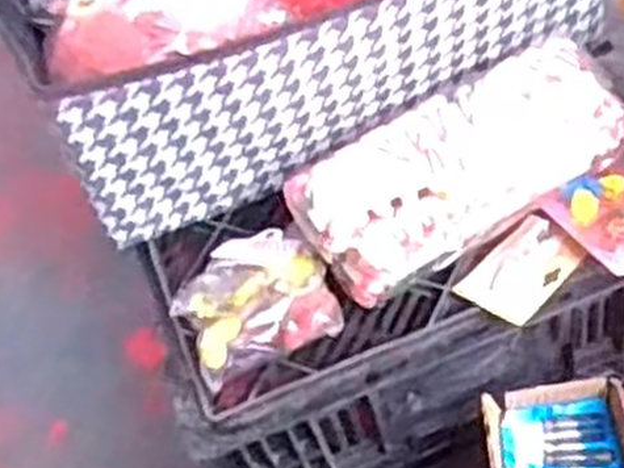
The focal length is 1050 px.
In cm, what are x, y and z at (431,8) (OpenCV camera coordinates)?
(7.7, -14.4, 67.3)

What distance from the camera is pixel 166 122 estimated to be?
2.227 ft

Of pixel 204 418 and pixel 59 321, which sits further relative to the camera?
pixel 59 321

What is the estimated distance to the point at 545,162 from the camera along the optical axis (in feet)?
2.245

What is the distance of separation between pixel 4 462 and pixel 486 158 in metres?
0.509

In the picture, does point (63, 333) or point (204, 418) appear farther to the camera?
point (63, 333)

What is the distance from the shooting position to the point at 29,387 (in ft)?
3.200

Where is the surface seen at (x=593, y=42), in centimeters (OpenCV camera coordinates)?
(22.0, -15.1, 80.5)

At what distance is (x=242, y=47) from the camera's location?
645 millimetres

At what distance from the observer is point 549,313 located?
2.325 ft

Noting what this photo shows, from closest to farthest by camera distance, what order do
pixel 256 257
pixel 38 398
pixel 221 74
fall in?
pixel 221 74 < pixel 256 257 < pixel 38 398

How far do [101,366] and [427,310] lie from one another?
370 millimetres

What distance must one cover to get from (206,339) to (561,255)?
0.803ft

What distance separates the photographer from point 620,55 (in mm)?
1053

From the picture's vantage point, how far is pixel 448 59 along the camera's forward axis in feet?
2.402

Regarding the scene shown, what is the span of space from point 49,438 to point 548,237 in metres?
0.472

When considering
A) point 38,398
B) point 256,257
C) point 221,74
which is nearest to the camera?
point 221,74

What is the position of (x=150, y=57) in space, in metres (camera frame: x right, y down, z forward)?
(-0.098, -0.109, 0.681)

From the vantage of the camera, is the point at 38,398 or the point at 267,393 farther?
the point at 38,398

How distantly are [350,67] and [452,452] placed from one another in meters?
0.314

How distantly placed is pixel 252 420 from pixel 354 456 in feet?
0.377

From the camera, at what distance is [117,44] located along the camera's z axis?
690mm

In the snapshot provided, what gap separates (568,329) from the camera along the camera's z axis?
2.450 ft
